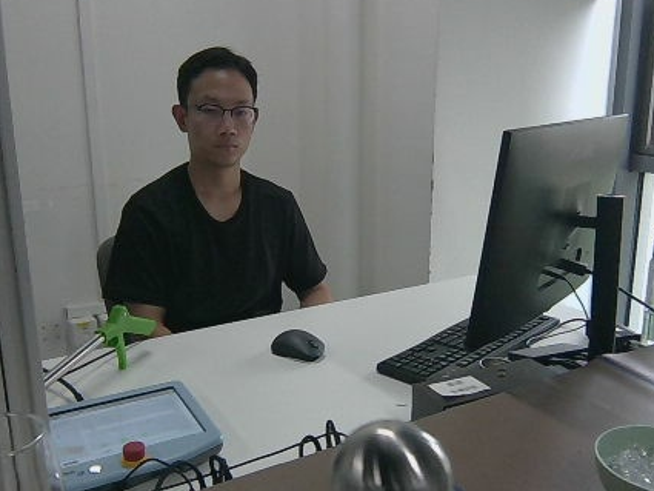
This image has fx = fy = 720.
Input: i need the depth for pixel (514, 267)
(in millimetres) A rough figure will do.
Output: 1040 millimetres.
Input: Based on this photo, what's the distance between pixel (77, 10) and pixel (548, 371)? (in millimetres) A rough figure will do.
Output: 2101 millimetres.
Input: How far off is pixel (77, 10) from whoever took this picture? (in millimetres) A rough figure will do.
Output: 2504 millimetres.
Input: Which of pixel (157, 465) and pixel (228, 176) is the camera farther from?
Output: Pixel (228, 176).
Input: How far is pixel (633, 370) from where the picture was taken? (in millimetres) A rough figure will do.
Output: 1034 millimetres.
